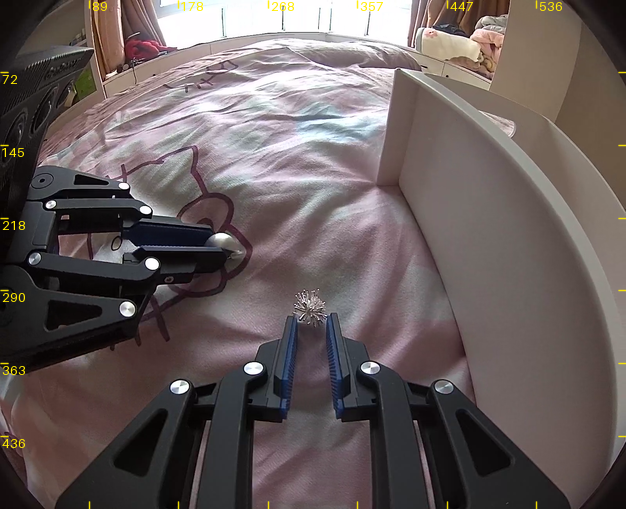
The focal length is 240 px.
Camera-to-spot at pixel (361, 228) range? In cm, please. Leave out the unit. 15
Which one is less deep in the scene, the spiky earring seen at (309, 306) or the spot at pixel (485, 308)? spot at pixel (485, 308)
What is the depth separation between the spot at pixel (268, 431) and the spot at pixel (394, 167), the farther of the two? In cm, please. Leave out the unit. 7
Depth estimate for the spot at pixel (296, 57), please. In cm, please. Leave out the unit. 33
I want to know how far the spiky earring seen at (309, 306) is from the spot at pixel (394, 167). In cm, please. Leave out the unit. 13
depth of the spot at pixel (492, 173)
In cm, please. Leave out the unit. 7
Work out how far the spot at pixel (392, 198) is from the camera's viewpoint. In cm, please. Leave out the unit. 18
